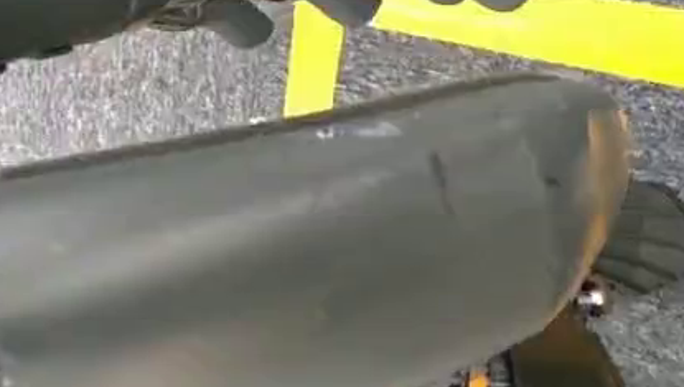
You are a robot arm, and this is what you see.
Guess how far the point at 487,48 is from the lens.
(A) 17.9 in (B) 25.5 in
B
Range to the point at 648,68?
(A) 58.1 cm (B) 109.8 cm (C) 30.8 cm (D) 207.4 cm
A
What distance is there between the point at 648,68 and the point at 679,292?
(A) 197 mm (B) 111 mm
A
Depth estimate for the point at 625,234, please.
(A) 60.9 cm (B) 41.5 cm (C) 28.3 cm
A
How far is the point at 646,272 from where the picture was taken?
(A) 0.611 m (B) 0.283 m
A
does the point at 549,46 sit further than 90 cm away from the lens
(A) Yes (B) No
B
